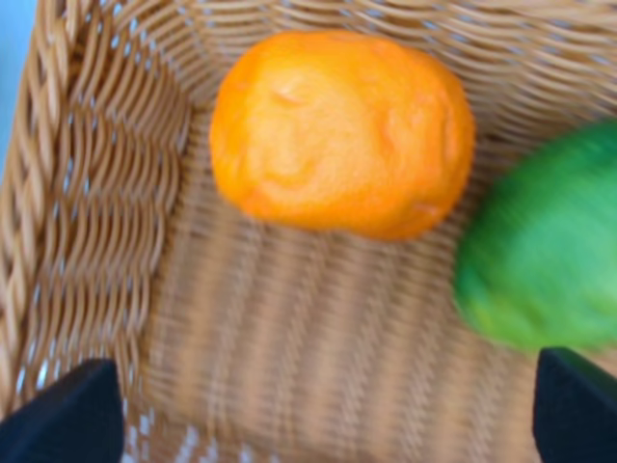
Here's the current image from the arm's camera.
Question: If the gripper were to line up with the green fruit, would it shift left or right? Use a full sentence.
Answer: In the photo, the green fruit is found to the right of the gripper.

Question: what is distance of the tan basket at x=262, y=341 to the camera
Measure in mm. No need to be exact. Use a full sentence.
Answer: In this image, the depth of the tan basket is roughly 236 millimetres.

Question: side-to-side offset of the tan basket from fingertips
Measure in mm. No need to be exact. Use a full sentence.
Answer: Taken left-right from the claw, the tan basket is located 22 millimetres to the left.

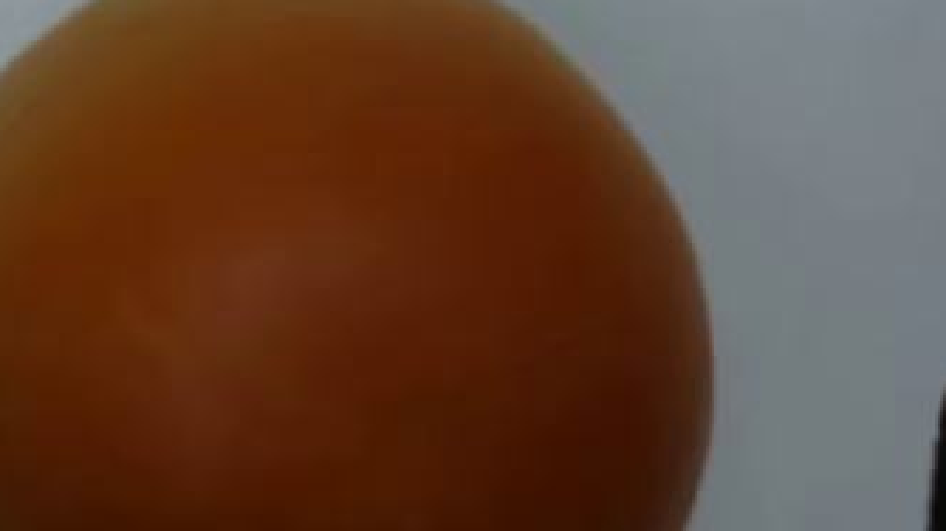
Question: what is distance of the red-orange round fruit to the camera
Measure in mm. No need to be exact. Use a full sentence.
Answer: In this image, the depth of the red-orange round fruit is roughly 113 millimetres.

